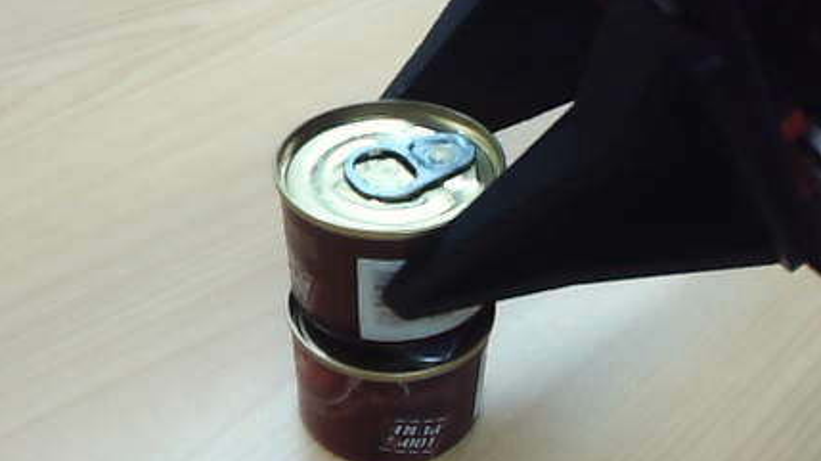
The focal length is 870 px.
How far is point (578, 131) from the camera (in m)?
0.169
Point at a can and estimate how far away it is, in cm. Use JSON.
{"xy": [376, 173], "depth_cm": 20.5}
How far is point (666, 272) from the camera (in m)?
0.186
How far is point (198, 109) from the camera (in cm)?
37.8
